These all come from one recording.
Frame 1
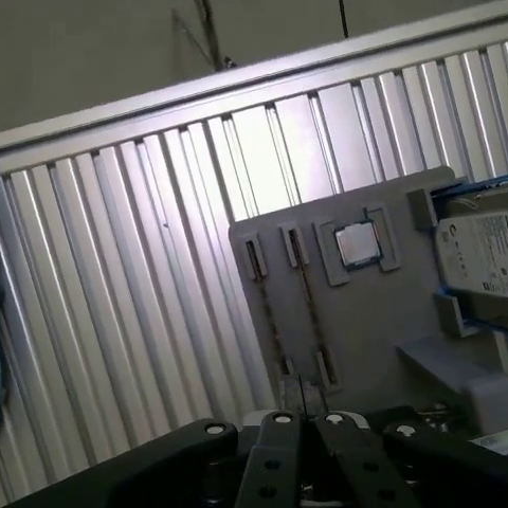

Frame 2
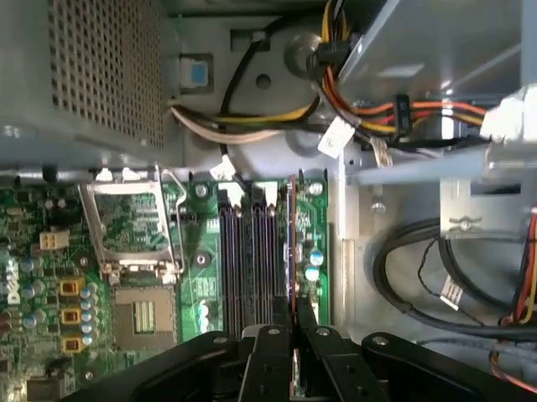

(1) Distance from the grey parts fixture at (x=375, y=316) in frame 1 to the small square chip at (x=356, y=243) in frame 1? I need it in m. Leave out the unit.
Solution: 0.068
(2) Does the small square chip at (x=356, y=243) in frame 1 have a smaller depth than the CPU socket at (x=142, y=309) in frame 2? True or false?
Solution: false
